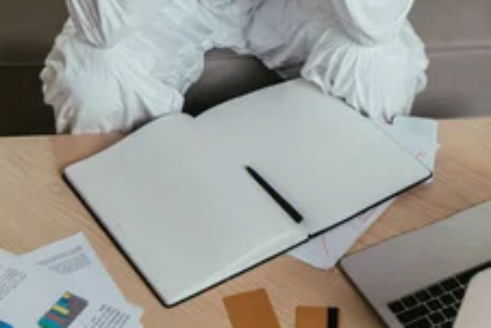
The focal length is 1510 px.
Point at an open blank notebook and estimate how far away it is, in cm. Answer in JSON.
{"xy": [218, 194], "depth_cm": 179.1}
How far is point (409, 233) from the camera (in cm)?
177.2
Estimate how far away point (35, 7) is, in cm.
218.4
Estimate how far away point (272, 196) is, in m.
1.800
